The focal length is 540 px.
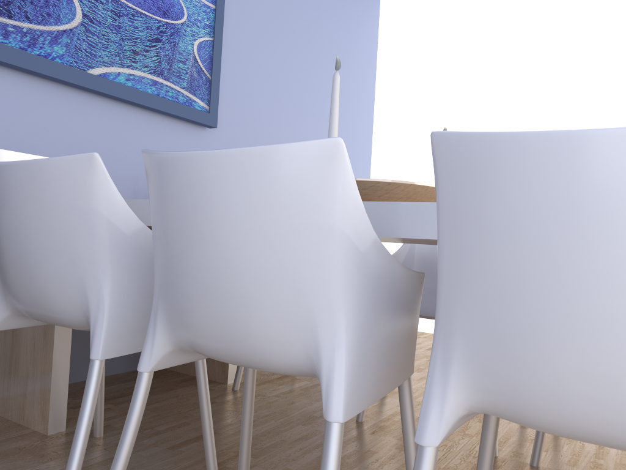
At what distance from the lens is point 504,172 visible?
25.1 inches

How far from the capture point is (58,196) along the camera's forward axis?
3.71 ft

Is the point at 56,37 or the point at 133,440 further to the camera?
the point at 56,37

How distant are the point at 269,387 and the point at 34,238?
4.59ft

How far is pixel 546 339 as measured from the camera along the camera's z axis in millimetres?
632

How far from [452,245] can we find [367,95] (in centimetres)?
381

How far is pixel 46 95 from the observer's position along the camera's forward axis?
2081mm

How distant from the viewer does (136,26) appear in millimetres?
2337

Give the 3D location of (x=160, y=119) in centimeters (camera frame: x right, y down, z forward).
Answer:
(-72, -54, 256)

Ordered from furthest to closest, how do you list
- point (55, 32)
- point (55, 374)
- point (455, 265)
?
point (55, 32) > point (55, 374) > point (455, 265)

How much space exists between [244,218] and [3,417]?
1446mm

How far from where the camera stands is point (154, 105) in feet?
7.99

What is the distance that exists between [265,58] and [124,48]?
43.0 inches

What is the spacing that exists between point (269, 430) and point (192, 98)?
1.61m

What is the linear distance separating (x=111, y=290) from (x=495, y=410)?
31.7 inches

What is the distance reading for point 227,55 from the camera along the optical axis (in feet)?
9.64

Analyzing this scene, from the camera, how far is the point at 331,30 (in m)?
3.83

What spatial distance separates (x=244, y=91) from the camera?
3070mm

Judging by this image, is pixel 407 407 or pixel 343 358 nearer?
pixel 343 358

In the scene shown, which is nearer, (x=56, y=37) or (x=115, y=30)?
(x=56, y=37)

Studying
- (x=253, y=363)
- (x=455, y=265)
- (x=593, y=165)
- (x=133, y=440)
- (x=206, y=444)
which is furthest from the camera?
(x=206, y=444)

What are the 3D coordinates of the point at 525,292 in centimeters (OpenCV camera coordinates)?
(25, 7, 64)

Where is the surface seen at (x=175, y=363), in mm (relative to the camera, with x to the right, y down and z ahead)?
(-278, 258, 1094)
